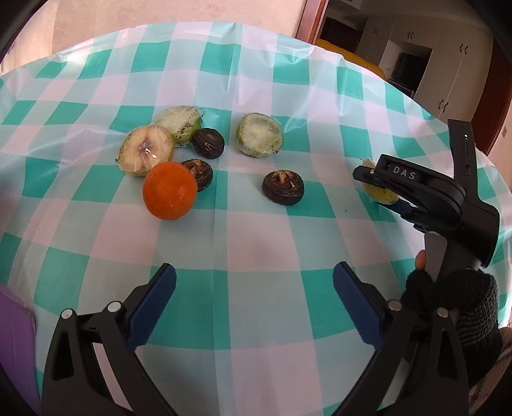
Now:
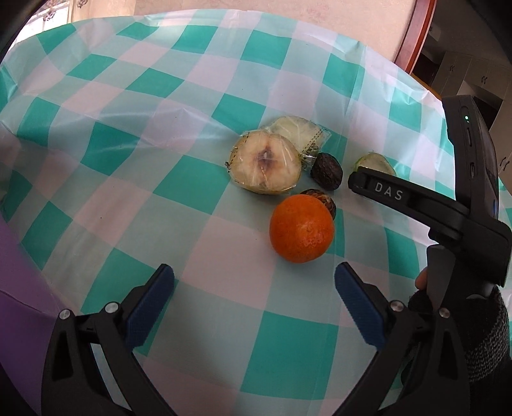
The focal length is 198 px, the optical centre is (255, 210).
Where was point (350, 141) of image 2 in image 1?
[235, 112]
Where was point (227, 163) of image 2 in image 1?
[116, 159]
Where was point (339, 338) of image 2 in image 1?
[231, 283]
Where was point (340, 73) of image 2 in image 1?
[217, 56]
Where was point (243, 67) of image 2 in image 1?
[133, 79]
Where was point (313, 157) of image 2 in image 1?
[188, 134]
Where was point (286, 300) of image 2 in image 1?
[170, 254]
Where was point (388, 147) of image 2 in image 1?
[277, 106]
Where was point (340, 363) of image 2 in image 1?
[239, 308]
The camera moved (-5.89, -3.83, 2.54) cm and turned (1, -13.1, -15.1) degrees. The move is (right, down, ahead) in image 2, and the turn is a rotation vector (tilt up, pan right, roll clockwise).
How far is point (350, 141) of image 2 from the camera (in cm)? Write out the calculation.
Same point in image 1: (235, 112)
Lens distortion: too large to triangulate
Depth by eye ≈ 22.5 cm
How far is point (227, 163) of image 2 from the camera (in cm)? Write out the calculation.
Same point in image 1: (116, 159)
Lens distortion: too large to triangulate
Depth by eye ≈ 15.7 cm
